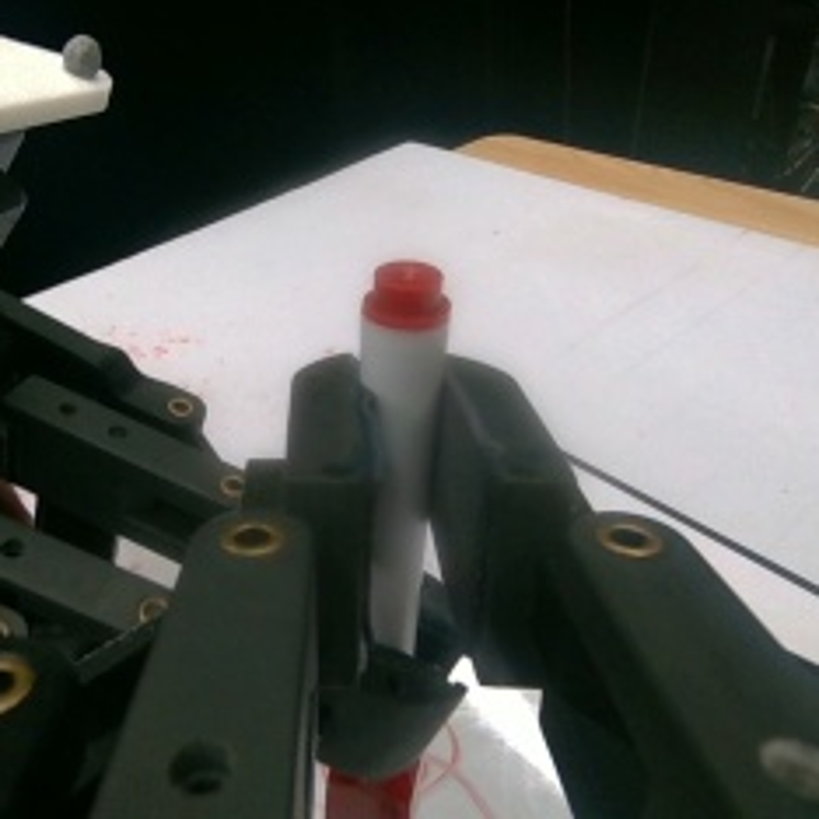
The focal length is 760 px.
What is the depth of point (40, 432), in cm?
12.5
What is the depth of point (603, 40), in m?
1.222
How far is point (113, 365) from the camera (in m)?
0.141
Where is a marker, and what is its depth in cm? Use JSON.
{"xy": [404, 306], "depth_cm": 9.5}
